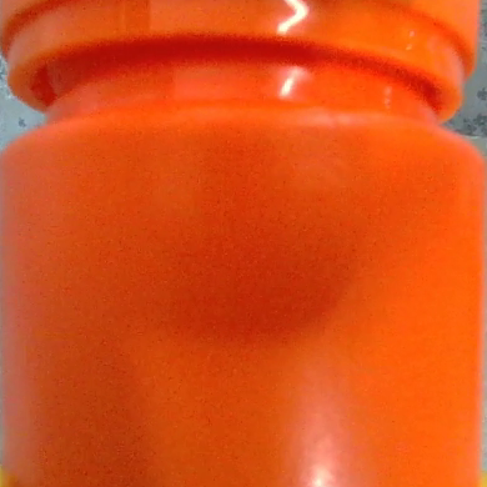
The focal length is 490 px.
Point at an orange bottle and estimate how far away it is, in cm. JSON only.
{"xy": [240, 220], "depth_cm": 4.2}
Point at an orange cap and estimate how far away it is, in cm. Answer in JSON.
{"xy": [418, 30], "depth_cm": 4.7}
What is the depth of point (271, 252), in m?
0.042
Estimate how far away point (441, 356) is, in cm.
4.7
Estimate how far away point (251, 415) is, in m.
0.043
